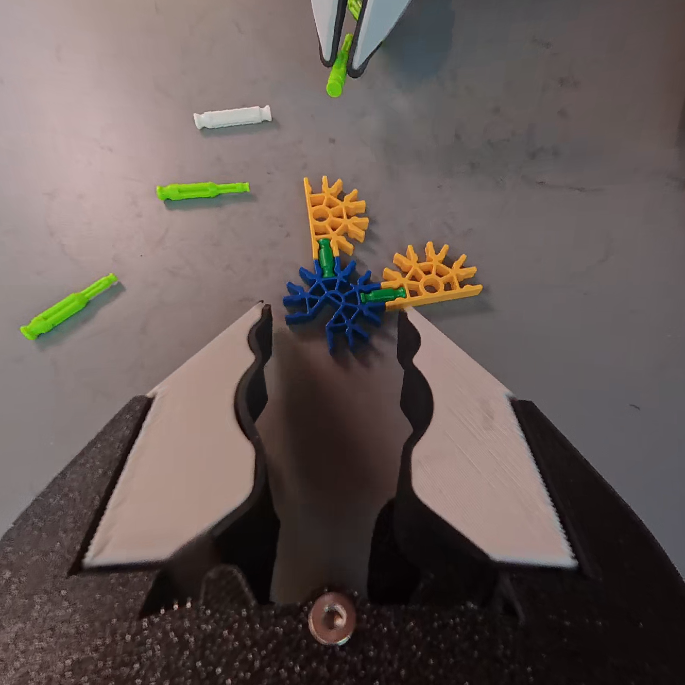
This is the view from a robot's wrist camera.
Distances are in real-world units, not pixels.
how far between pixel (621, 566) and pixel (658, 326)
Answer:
They're about 13.5 centimeters apart.
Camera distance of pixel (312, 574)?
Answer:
It's about 13.1 centimeters away.
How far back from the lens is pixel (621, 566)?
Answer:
Estimated at 6.1 centimeters.
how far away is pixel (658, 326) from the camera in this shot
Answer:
The camera is 16.2 centimeters from pixel (658, 326).
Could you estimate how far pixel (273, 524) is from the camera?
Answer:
Pixel (273, 524) sits about 12.7 centimeters away.
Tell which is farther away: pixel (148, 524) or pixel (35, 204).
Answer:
Pixel (35, 204) is further away.
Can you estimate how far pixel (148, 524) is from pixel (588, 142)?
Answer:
Straight line: 22.3 centimeters.
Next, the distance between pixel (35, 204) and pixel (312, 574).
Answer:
It comes to 18.2 centimeters.
